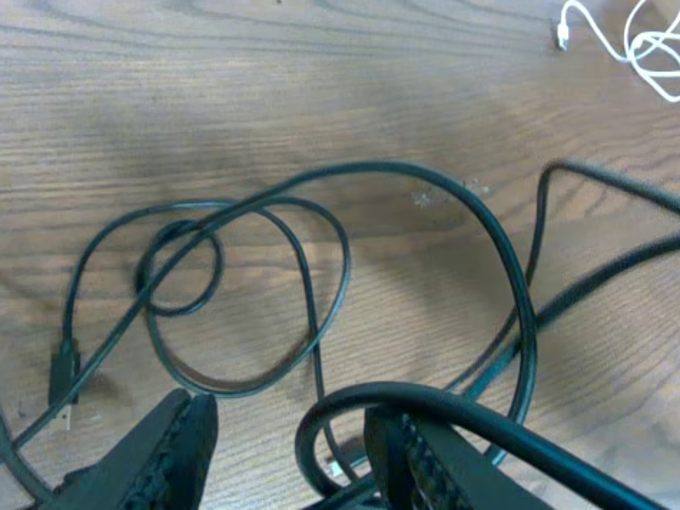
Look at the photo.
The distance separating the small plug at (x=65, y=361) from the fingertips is 20.1 cm.
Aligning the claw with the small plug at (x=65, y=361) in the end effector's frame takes 12.3 cm left and 9.3 cm down.
